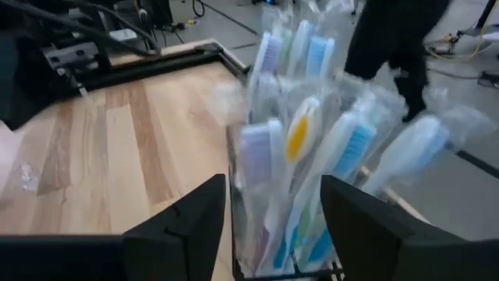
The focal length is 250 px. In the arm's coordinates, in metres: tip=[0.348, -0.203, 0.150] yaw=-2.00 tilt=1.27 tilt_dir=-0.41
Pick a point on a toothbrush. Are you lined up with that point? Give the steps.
Toothbrush: pixel (419, 141)
Going straight down, the gripper lands at: (274, 184)
Gap right in the image: about 0.062 m
Gap up in the image: about 0.009 m
Image right, in the arm's axes = (cos(yaw), sin(yaw)) = (cos(-2.00), sin(-2.00)) = (-0.416, -0.909)
Image up, in the arm's axes = (-sin(yaw), cos(yaw)) = (0.909, -0.416)
Move = gap right * image right + gap up * image up = 0.062 * (-0.416, -0.909) + 0.009 * (0.909, -0.416) = (-0.018, -0.060) m
New position = tip + move = (0.348, -0.203) + (-0.018, -0.060) = (0.330, -0.263) m
Length of the move = sqrt((-0.018)^2 + (-0.060)^2) = 0.063 m
Lined up (within 0.02 m)? 0.063 >= 0.02, so no
